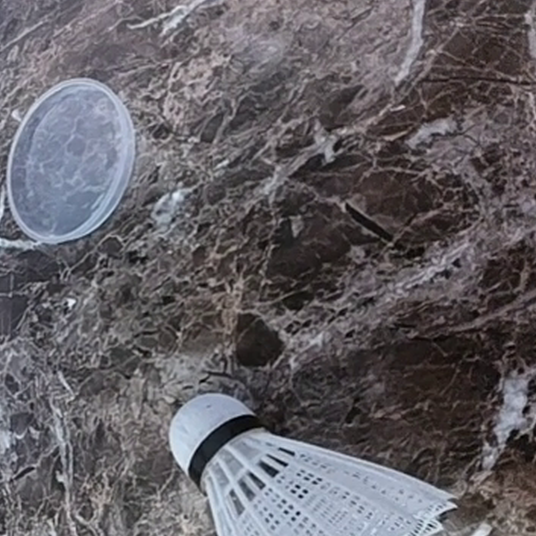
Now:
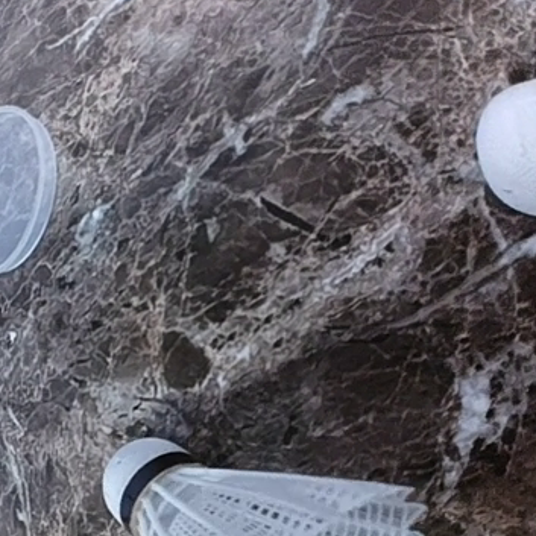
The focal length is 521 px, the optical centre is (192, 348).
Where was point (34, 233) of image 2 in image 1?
[109, 206]
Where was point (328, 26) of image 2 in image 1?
[420, 60]
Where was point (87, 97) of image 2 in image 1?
[173, 83]
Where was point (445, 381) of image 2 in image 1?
[492, 380]
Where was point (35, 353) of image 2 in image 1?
[96, 321]
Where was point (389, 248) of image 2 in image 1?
[456, 263]
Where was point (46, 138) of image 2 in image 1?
[126, 116]
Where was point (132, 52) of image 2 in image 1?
[225, 47]
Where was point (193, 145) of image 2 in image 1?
[283, 146]
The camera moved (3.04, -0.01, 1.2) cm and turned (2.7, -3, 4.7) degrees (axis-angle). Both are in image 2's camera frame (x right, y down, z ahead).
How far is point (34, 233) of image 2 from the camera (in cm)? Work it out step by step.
Match in image 1: (109, 206)
Lens distortion: too large to triangulate
Depth ≈ 17.7 cm
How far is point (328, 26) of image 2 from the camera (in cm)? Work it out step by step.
Match in image 1: (420, 60)
Lens distortion: too large to triangulate
Depth ≈ 11.2 cm
